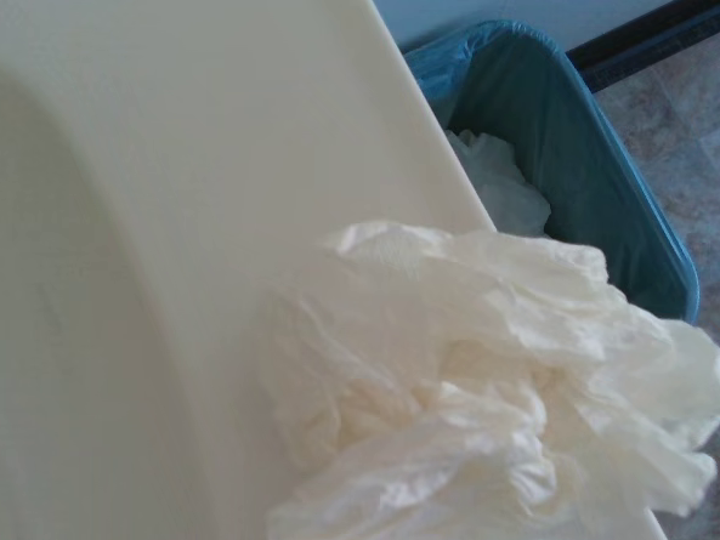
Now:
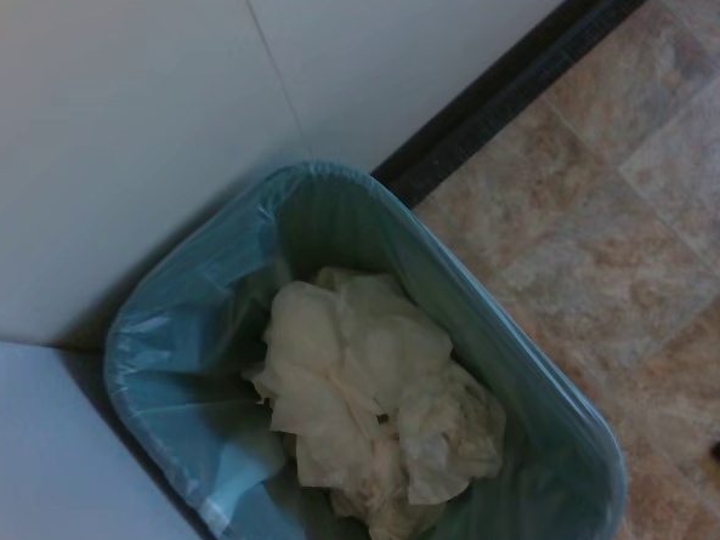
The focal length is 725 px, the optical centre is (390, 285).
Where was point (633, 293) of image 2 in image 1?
[689, 240]
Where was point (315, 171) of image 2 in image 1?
[515, 28]
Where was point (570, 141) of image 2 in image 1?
[665, 107]
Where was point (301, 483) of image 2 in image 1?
hidden
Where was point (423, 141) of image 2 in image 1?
hidden
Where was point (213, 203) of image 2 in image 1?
[432, 34]
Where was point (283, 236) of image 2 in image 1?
[466, 80]
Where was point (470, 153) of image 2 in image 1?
hidden
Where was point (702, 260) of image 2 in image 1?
out of view
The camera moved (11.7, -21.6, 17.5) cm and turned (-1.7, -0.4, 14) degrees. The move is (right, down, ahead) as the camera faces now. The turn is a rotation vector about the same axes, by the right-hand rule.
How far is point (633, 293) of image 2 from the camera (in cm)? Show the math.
Match in image 1: (689, 240)
Lens distortion: small
With the camera's turn undone = (689, 240) rotated by (1.7, 0.4, -14) degrees = (673, 146)
Shift in y = 146 - 293 = -147 px
Pixels from centre = 146 - 285 = -139 px
Depth = (focal length · move down - pixels from centre · move ahead) / shift = (725 · (-21.6) - (-139) · 17.5) / (-147) = (-15660 - (-2432.5)) / (-147) = -13227.5 / (-147) = 90.0 cm
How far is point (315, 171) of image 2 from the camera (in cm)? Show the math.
Match in image 1: (515, 28)
Lens distortion: small
With the camera's turn undone = (515, 28) rotated by (1.7, 0.4, -14) degrees = (452, -20)
Shift in y = -20 - 171 = -191 px
Pixels from centre = -20 - 285 = -305 px
Depth = (focal length · move down - pixels from centre · move ahead) / shift = (725 · (-21.6) - (-305) · 17.5) / (-191) = (-15660 - (-5337.5)) / (-191) = -10322.5 / (-191) = 54.0 cm
